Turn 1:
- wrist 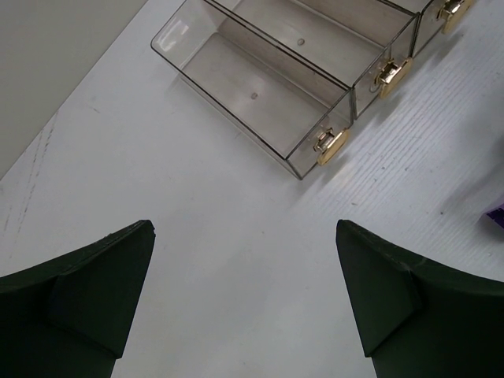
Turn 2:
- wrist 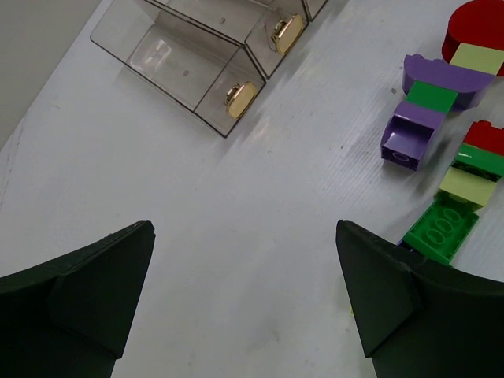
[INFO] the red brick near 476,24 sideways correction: Right 174 mm.
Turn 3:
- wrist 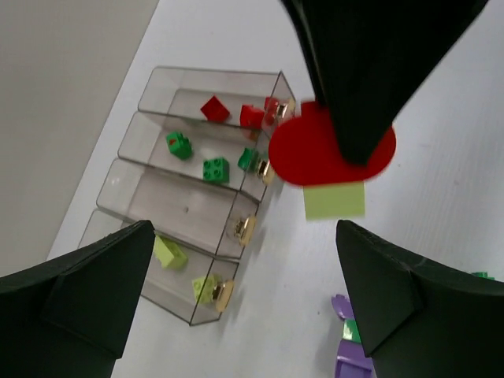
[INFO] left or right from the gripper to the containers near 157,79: Left.
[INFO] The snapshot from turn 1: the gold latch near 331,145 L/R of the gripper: Right.
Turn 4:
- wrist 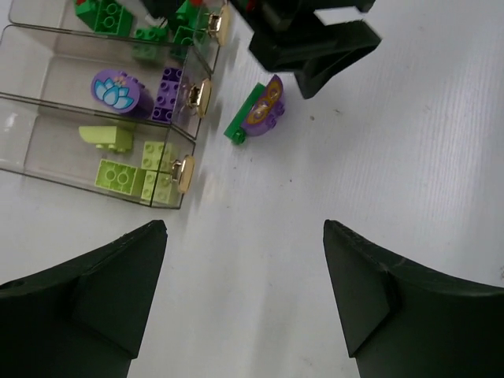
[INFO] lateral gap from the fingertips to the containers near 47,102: Left 211 mm.
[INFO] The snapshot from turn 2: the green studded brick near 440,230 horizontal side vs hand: Right.
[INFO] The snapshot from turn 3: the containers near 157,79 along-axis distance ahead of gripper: 369 mm.
